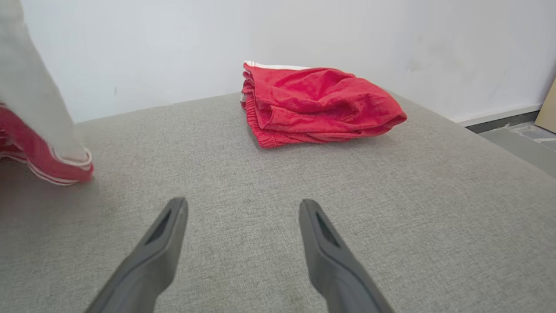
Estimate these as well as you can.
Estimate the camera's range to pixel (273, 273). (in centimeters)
18.3
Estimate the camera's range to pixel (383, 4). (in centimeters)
67.4
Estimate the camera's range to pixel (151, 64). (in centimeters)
56.0
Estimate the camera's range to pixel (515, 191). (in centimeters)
25.0
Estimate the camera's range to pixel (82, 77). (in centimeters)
52.5
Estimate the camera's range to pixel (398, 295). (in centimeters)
17.5
